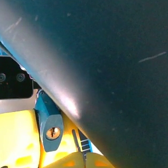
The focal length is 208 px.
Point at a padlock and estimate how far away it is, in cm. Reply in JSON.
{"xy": [47, 119], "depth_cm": 11.2}
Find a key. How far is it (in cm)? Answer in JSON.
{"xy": [53, 133], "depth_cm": 11.7}
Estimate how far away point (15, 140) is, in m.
0.12
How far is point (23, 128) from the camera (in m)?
0.12
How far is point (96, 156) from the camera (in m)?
0.08
